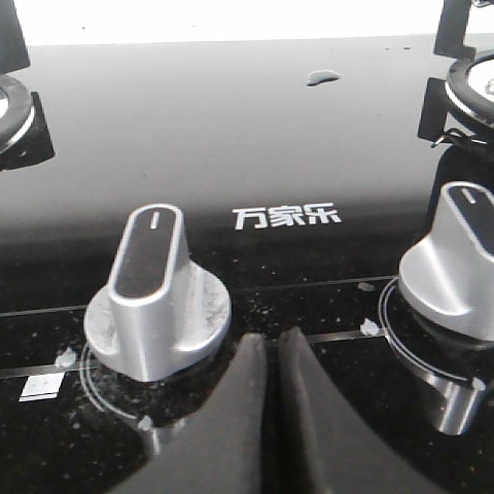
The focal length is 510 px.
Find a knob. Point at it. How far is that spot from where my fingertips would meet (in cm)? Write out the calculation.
Where the fingertips would meet: pixel (272, 370), depth ~ 11.6 cm
Knob: pixel (157, 318), depth ~ 12.9 cm
Forward = object depth - fingertip depth = 12.9 - 11.6 = 1.3 cm
Right of the fingertips ~ -2.9 cm
Down from the fingertips ~ -1.0 cm
Total distance = sqrt(forward**2 + right**2 + down**2) = sqrt(1.3**2 + (-2.9)**2 + (-1.0)**2) = 3.3 cm
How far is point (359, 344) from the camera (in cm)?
17.2
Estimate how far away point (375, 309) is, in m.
0.18
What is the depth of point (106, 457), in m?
0.14
